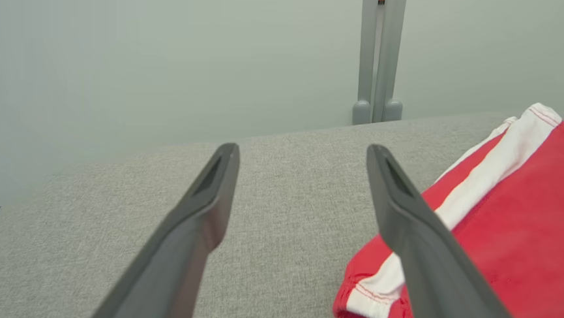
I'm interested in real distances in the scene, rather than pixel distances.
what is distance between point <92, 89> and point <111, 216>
about 0.444 m
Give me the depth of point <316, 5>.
about 0.577 m
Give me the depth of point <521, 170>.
about 0.264 m
